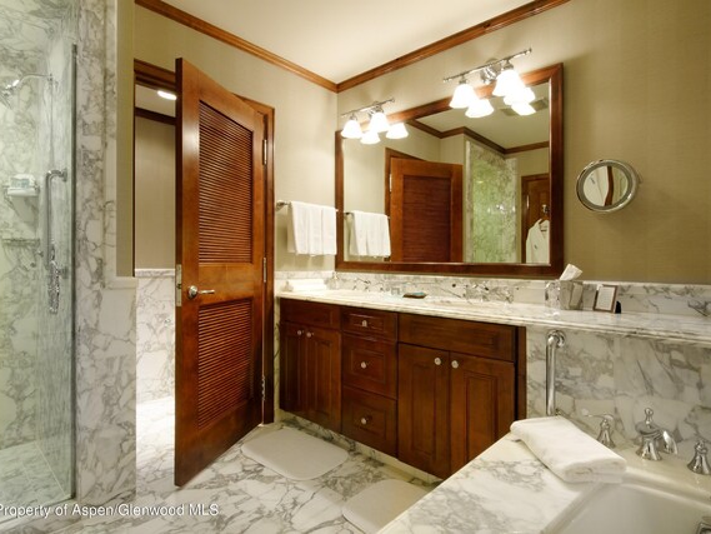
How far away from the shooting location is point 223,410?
2070 mm

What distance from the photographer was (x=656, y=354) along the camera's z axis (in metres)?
1.27

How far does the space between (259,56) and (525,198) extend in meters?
1.96

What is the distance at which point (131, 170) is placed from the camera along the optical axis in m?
1.76

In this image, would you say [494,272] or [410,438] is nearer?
[410,438]

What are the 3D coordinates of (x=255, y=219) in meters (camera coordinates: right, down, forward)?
(-0.64, -0.30, 2.38)

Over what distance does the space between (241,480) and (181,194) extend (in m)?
1.45

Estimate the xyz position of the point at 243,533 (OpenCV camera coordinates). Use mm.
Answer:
(-456, 1075, 1506)

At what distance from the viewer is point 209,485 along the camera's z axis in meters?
1.83

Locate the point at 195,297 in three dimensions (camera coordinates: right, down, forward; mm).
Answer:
(-795, 149, 1841)

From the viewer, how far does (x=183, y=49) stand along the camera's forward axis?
2.16 meters

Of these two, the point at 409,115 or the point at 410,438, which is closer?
the point at 410,438

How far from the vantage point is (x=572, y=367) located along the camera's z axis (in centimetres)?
140

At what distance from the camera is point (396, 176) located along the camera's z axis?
265cm

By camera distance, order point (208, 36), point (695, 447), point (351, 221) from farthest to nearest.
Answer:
point (351, 221) > point (208, 36) > point (695, 447)

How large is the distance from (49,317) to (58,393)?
1.27 ft

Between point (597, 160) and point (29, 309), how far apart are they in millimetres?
3119

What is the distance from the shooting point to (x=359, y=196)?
9.43 ft

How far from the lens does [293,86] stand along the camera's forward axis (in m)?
2.76

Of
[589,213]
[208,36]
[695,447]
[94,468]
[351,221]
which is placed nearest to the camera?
[695,447]

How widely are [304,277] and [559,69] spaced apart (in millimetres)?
1981

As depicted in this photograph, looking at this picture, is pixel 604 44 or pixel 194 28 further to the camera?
pixel 194 28

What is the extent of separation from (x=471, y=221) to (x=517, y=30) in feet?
3.51
